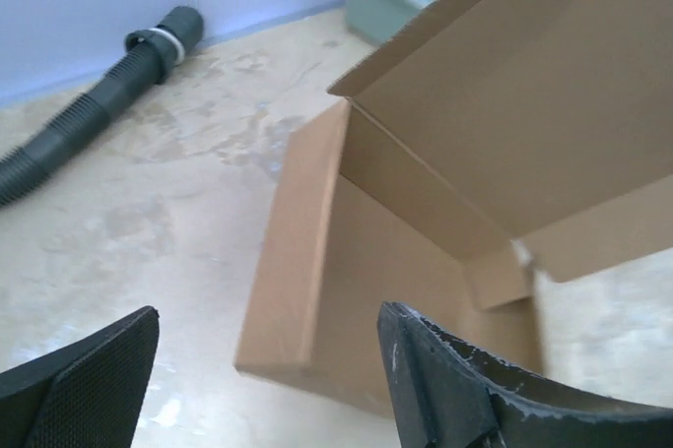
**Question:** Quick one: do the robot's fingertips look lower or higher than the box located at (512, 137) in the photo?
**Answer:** lower

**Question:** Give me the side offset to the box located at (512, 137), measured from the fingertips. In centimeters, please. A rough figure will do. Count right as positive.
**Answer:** +17

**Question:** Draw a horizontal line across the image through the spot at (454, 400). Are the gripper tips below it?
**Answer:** no

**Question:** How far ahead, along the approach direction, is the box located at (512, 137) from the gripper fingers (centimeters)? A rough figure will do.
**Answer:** 19

